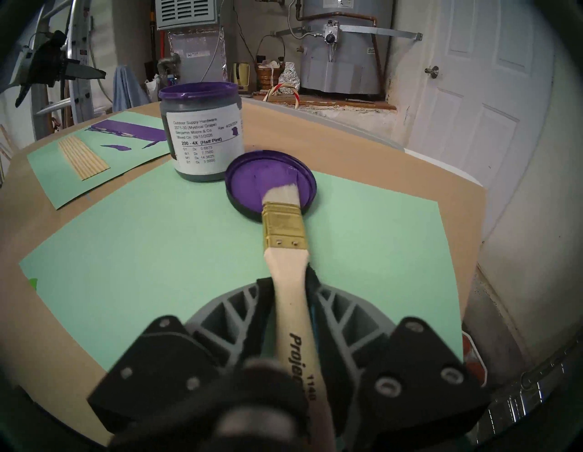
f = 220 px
Q1. How far from the camera would you say pixel 132,242 is? [millimeters]
A1. 140

Q2. What's the 3D distance pixel 271,25 to the brush seen at 285,252? [millimeters]
A2. 2199

Q3. How far is pixel 450,343 from where the picture was taken? [millimeters]
A3. 98

Q4. How far is pixel 409,117 to pixel 333,103? [millimeters]
A4. 493

